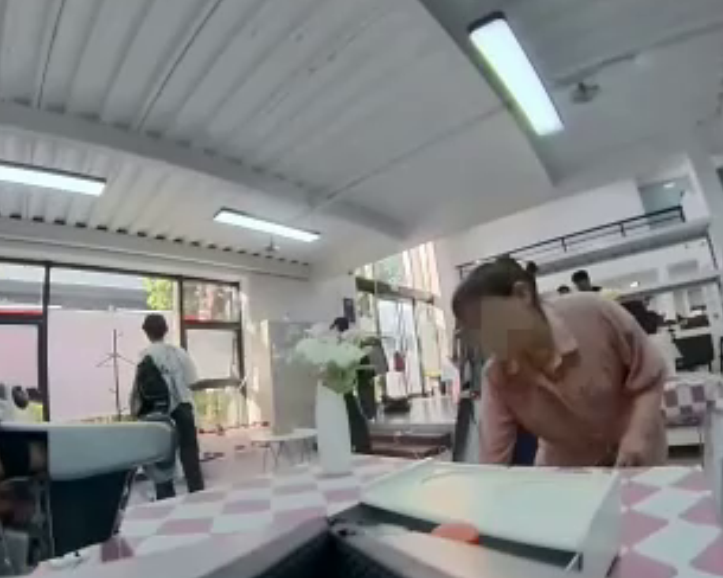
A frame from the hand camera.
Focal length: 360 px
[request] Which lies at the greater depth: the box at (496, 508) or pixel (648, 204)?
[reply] pixel (648, 204)
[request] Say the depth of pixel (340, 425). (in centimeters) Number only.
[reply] 73.8
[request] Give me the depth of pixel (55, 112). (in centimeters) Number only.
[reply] 190.5
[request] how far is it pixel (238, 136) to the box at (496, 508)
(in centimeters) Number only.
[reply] 301.4
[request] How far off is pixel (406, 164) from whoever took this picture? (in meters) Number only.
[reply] 3.390
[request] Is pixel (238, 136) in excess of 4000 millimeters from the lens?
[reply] No
